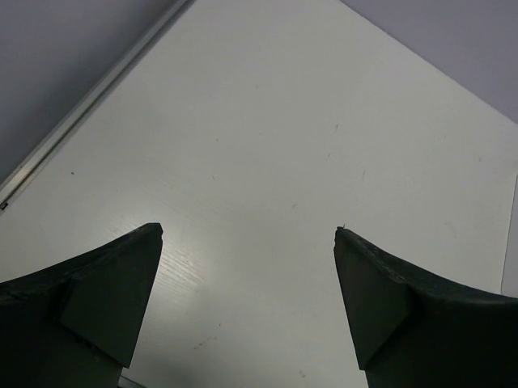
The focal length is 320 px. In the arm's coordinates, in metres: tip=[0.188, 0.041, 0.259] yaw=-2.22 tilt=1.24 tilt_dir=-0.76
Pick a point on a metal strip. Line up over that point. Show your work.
Metal strip: pixel (24, 174)
Going straight down, the gripper lands at: (191, 277)
Offset right in the picture ≈ -0.202 m
Offset up in the picture ≈ 0.110 m
Picture right, in the arm's axes = (cos(yaw), sin(yaw)) = (cos(-2.22), sin(-2.22)) = (-0.605, -0.797)
Picture up, in the arm's axes = (-sin(yaw), cos(yaw)) = (0.797, -0.605)
Move = offset right × picture right + offset up × picture up = -0.202 × (-0.605, -0.797) + 0.110 × (0.797, -0.605) = (0.210, 0.094) m
Goal = tip + move = (0.188, 0.041) + (0.210, 0.094) = (0.398, 0.135) m
Length of the move = √(0.210² + 0.094²) = 0.230 m
Lined up before the move (within 0.02 m)? 0.230 ≥ 0.02, so no
